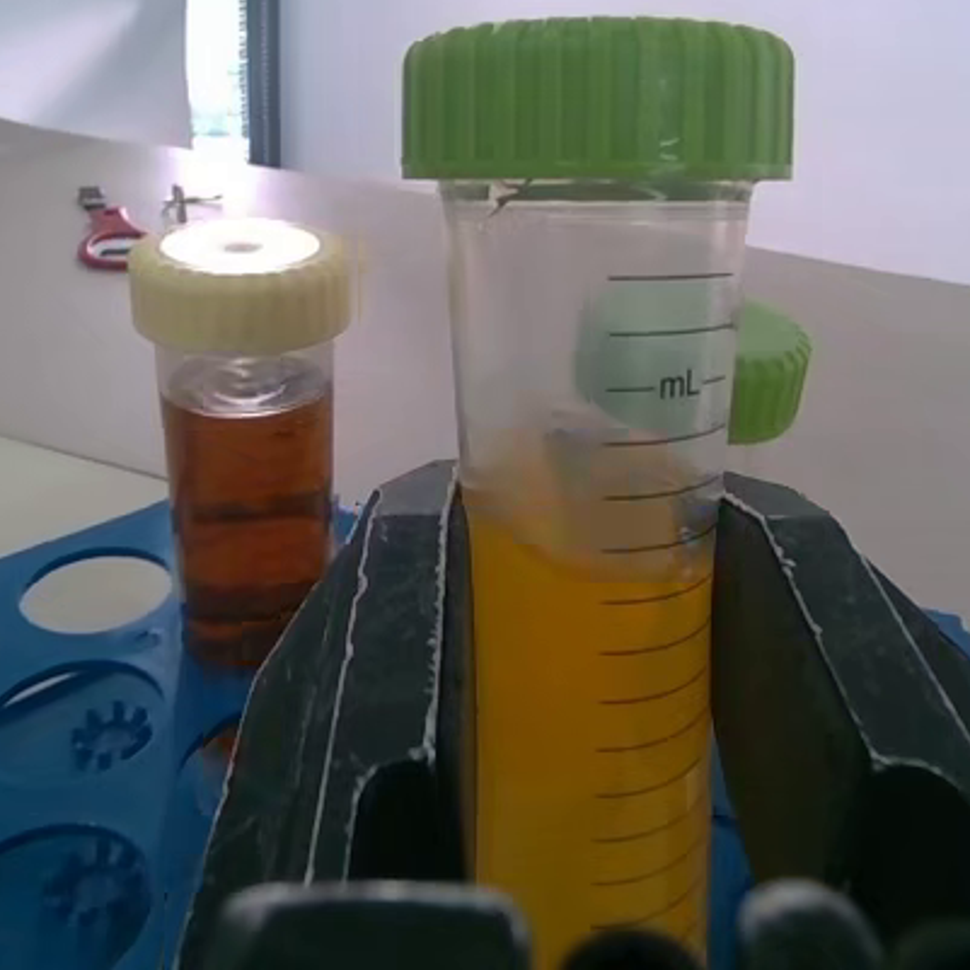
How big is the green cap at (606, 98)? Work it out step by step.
Actual span ≈ 3.1 cm
Edge pixels: (405, 96), (792, 100)
Span in pixels = √((792 - 405)² + (100 - 96)²) = 387 px
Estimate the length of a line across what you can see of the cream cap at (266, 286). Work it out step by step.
Actual span ≈ 3.4 cm
Edge pixels: (131, 286), (351, 286)
Span in pixels = 351 - 131 = 220 px
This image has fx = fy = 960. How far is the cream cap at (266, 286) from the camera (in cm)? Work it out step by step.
Distance from the camera = focal length · actual span / span in pixels = 960 · 3.4 / 220 = 14.8 cm
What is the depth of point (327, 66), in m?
0.94
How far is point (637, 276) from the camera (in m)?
0.07
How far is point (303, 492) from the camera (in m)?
0.17
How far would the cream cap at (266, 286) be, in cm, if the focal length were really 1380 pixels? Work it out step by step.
Distance from the camera = focal length · actual span / span in pixels = 1380 · 3.4 / 220 = 21.3 cm
